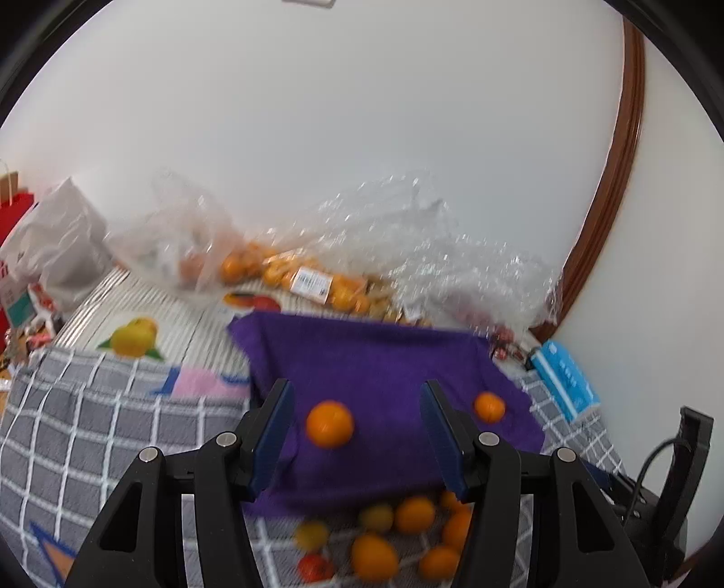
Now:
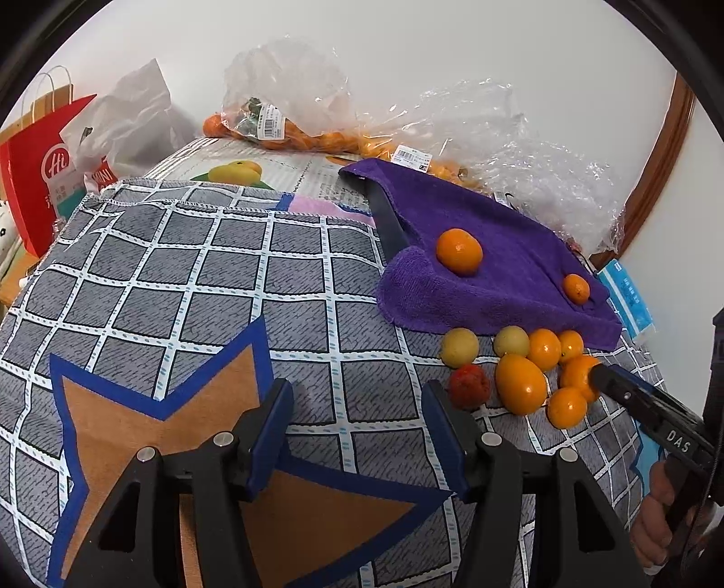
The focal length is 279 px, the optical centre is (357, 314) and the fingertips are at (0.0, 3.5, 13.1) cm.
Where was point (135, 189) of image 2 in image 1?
[54, 357]
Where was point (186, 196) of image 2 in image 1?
[91, 377]
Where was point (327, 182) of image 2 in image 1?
[217, 338]
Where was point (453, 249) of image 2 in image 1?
[319, 430]
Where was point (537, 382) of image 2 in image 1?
[386, 561]
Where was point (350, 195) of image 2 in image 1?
[237, 353]
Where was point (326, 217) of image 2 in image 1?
[205, 398]
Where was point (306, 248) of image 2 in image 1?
[185, 439]
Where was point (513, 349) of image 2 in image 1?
[373, 525]
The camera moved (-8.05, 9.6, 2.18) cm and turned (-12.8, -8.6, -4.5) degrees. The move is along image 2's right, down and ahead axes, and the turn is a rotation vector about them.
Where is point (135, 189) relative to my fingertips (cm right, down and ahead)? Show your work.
Same point in image 1: (54, 357)
Lens distortion: too large to triangulate
Depth ~ 17.5 cm
Right of the camera ~ -20.5 cm
Down from the camera ~ -11.5 cm
From the fingertips = (right, down, depth) - fingertips = (-20.5, -11.5, 17.5) - (0.0, 3.5, 13.1) = (-20.5, -15.0, 4.4) cm
Between the fingers? no
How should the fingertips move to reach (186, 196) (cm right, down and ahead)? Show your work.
Same point in image 1: (91, 377)
Lens distortion: too large to triangulate
Depth ~ 18.7 cm
Right of the camera ~ -14.4 cm
Down from the camera ~ -10.0 cm
From the fingertips = (right, down, depth) - fingertips = (-14.4, -10.0, 18.7) - (0.0, 3.5, 13.1) = (-14.4, -13.5, 5.6) cm
Between the fingers? no
